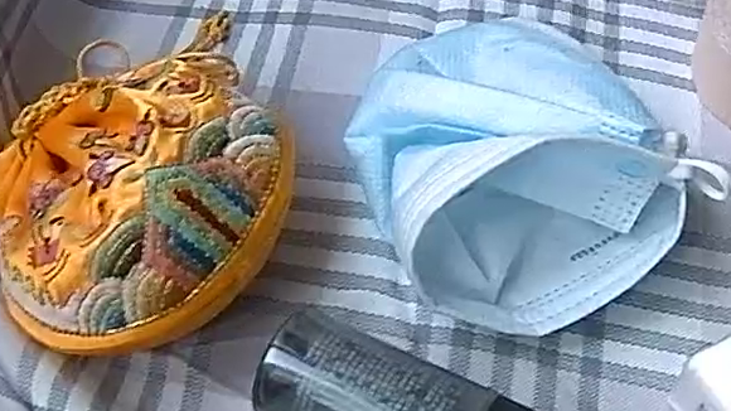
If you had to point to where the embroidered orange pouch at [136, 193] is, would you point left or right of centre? left
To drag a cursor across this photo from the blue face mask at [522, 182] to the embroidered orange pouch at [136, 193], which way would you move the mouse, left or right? left
